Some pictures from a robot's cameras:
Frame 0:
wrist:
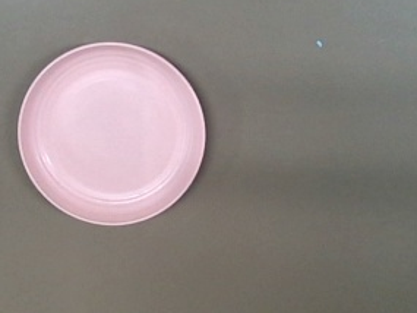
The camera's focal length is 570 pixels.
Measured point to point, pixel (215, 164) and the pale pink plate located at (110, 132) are 12.1 cm apart.
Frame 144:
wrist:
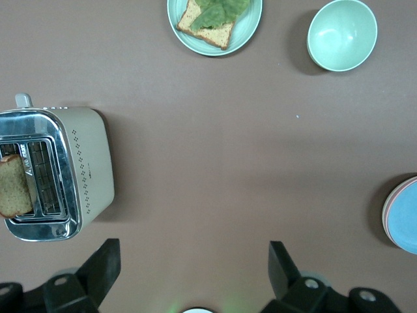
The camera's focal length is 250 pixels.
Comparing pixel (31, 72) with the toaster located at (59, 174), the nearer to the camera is the toaster located at (59, 174).
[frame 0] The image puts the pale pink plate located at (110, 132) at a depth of 61.0 cm.
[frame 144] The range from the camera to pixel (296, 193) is 62.1 cm.
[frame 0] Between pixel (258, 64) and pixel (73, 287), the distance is 32.9 cm.
